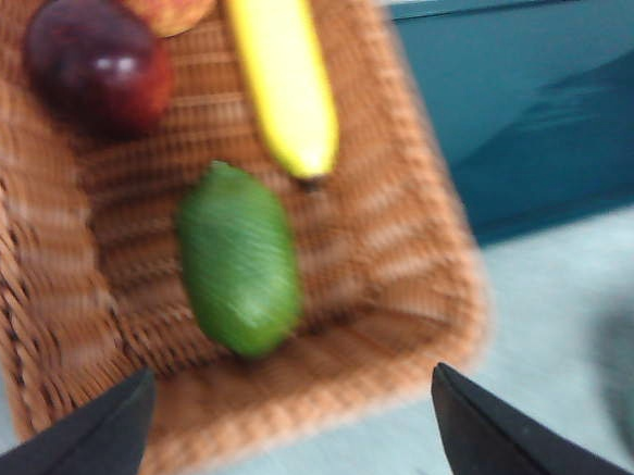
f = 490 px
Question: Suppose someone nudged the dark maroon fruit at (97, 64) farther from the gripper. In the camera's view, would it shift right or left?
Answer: left

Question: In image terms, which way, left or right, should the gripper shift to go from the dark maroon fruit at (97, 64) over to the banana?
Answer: right

